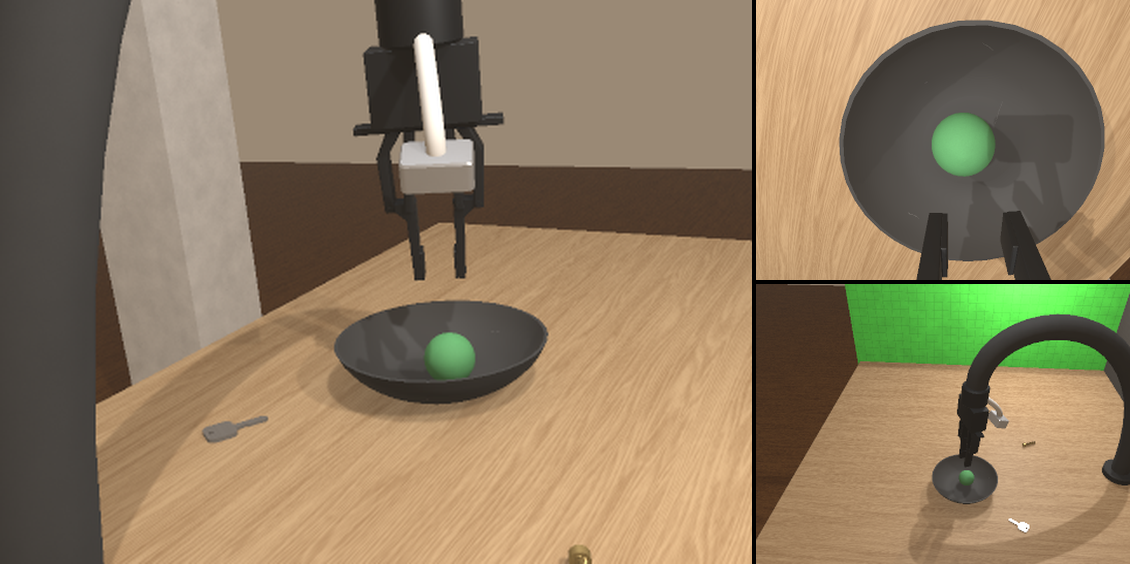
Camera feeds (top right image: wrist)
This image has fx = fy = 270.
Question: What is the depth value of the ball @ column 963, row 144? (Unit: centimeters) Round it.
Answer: Around 16 centimeters.

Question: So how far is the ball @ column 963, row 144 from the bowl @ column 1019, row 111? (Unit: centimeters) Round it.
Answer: It's about 6 centimeters.

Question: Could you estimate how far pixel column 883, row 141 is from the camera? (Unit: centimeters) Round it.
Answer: It's about 19 centimeters away.

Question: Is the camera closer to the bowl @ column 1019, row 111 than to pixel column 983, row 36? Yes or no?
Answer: no

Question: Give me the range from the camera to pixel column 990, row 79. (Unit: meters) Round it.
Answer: It's roughly 0.18 meters from the lens.

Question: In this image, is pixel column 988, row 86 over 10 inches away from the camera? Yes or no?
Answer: no

